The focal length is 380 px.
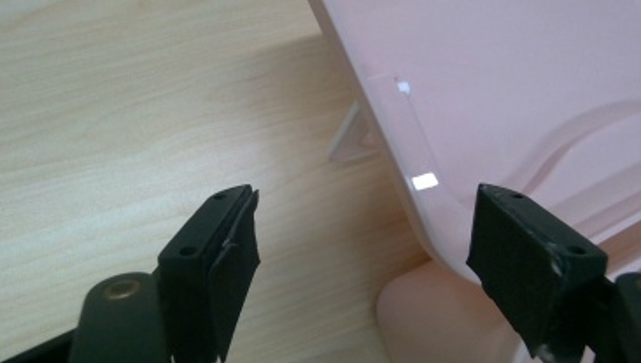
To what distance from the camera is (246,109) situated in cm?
22.8

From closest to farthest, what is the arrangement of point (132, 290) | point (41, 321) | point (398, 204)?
point (132, 290) < point (41, 321) < point (398, 204)

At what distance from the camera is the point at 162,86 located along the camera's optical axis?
0.218 metres

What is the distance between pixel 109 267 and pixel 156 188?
48 millimetres

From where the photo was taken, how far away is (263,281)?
21.9 centimetres

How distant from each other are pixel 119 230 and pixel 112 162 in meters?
0.037

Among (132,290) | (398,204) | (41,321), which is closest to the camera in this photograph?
(132,290)

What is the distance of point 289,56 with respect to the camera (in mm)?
238

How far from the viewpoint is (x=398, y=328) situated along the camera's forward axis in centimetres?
20.1

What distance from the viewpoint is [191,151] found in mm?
218

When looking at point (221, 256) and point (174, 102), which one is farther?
point (174, 102)

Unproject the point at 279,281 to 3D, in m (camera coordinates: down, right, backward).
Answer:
(0.058, -0.024, -0.221)

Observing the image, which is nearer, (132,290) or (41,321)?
(132,290)

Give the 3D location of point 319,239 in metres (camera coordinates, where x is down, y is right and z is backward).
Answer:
(0.035, 0.000, -0.230)

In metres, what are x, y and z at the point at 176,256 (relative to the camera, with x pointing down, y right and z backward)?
(0.014, -0.026, -0.068)

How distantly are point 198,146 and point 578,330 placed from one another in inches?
7.73

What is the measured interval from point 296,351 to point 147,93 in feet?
0.557

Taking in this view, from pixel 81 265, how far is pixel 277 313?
107 mm

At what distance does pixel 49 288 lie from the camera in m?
0.193

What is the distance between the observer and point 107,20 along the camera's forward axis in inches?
8.45

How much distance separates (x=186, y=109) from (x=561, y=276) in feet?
0.663

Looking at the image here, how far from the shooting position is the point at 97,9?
0.214 meters
